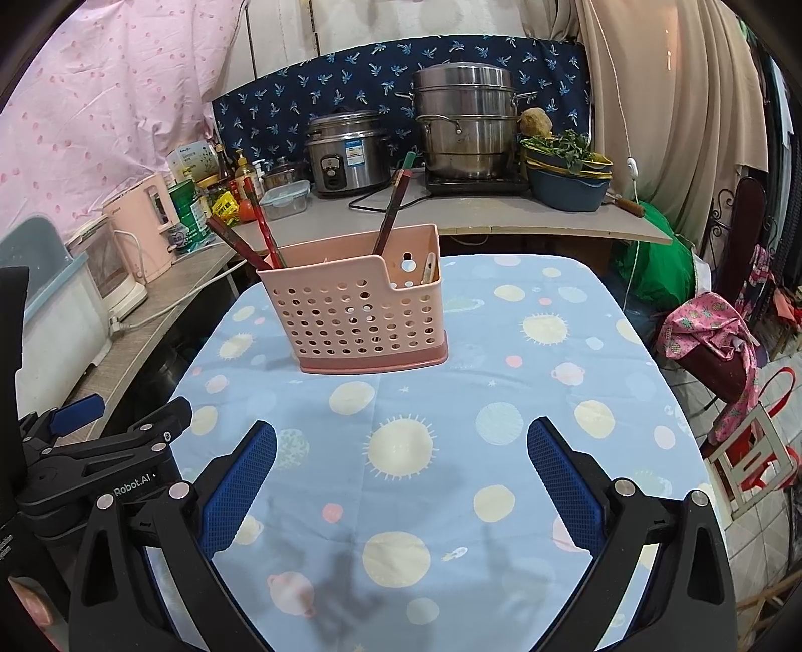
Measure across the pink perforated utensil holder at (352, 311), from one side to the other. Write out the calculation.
Physical span ≈ 15.8 cm
Edge pixels: (345, 236), (364, 373)
Apparent span = sqrt((364 - 345)^2 + (373 - 236)^2) = 138 px
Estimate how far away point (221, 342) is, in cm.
45.0
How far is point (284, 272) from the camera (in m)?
0.28
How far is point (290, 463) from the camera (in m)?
0.28
